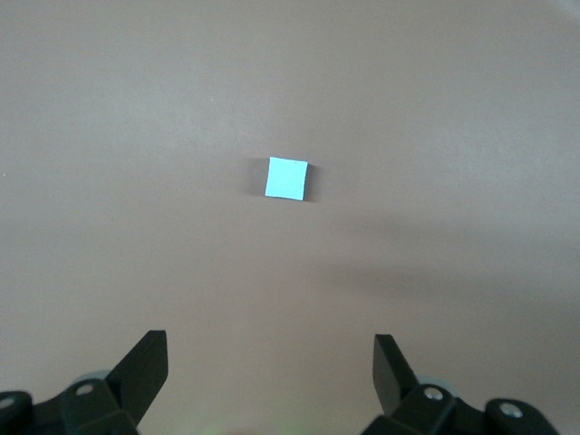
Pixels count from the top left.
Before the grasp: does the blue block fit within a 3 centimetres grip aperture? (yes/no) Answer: no
